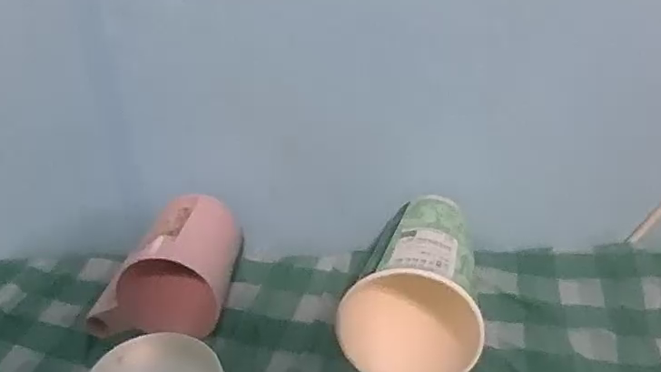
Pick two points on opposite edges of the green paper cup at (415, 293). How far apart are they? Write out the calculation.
Real size: about 7.7 cm
Endpoints: (339, 306), (472, 285)
Size in the image = sqrt((472 - 339)^2 + (306 - 285)^2) = 135 px
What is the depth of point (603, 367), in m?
0.316
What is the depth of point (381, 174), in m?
0.416
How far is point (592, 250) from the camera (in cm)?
41.2
